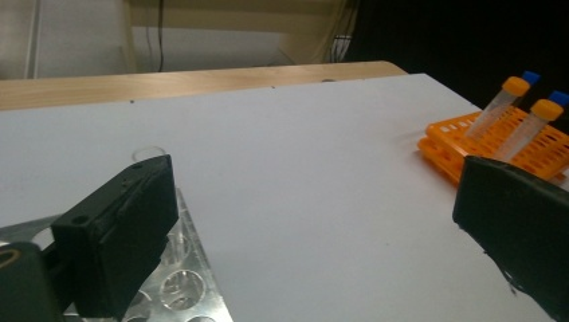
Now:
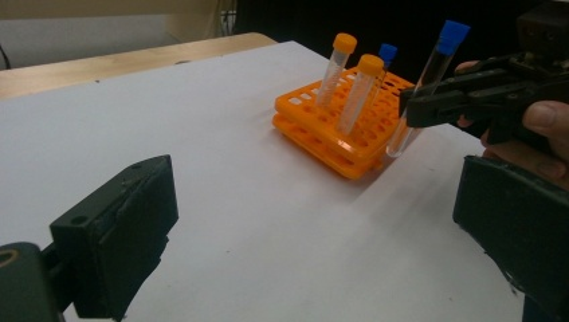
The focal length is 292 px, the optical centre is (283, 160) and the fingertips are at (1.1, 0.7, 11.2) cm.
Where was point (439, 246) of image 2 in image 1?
out of view
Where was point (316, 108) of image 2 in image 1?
[465, 139]
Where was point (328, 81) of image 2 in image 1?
[485, 117]
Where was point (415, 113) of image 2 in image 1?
out of view
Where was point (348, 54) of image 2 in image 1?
[516, 96]
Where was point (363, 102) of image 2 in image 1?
[523, 144]
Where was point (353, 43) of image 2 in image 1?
[525, 87]
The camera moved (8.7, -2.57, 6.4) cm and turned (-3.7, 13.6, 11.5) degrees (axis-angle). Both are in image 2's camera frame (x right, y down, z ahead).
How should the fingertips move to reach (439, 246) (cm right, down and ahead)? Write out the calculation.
In image 1: out of view, so can't triangulate
Depth: about 28.2 cm
Right of the camera: about 15.3 cm
Down from the camera: about 8.4 cm
From the fingertips = (right, down, depth) - fingertips = (15.3, 8.4, 28.2) - (1.1, 0.7, 11.2) = (14.2, 7.7, 17.0) cm
Between the fingers? no
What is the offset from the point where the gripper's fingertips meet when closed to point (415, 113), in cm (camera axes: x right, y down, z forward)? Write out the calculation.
In image 1: out of view, so can't triangulate
Depth: about 21.8 cm
Right of the camera = (x - centre x) * depth / focal length = (415 - 283) * 21.8 / 292 = 9.9 cm
Down from the camera = (y - centre y) * depth / focal length = (113 - 160) * 21.8 / 292 = -3.5 cm
From the fingertips = (right, down, depth) - fingertips = (9.9, -3.5, 21.8) - (1.1, 0.7, 11.2) = (8.8, -4.2, 10.6) cm
Between the fingers? no
